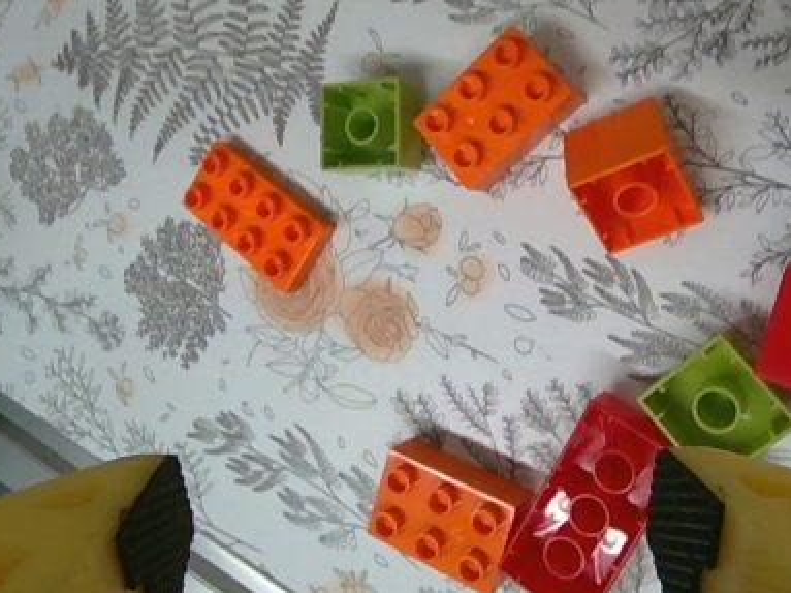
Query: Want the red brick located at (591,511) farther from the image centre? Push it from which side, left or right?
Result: left
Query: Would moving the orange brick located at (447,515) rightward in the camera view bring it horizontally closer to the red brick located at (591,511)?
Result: yes
